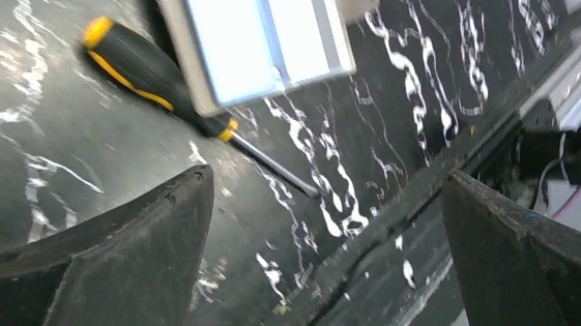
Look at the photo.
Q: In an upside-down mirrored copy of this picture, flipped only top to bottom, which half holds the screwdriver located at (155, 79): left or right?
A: left
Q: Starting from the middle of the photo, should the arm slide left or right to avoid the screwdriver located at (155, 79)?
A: right
